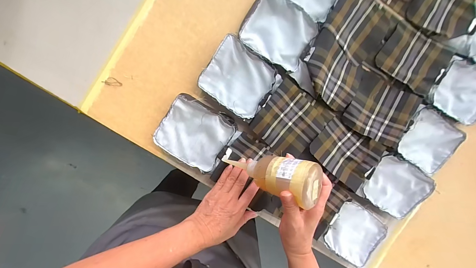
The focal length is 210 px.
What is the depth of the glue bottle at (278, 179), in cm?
33.3
